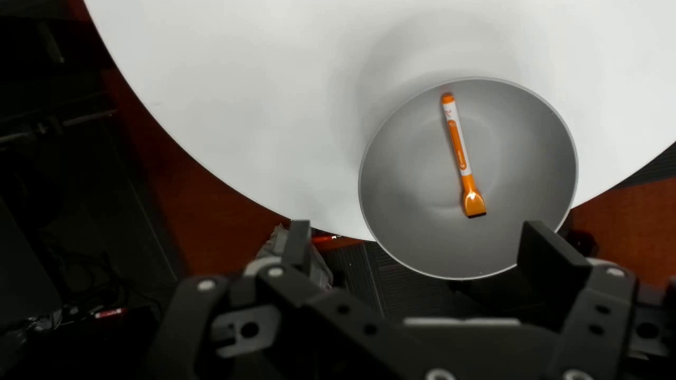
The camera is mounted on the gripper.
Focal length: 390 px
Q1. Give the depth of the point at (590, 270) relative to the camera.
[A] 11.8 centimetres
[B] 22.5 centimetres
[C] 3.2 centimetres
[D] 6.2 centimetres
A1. A

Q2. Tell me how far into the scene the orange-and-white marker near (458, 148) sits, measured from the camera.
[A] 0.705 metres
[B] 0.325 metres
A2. B

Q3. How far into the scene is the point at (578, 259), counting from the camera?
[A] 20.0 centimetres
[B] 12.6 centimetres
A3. B

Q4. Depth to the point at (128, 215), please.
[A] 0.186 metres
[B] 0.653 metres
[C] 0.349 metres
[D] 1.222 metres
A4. D

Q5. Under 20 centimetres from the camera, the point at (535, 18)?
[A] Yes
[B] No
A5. B

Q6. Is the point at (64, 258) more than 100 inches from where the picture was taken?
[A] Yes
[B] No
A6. B

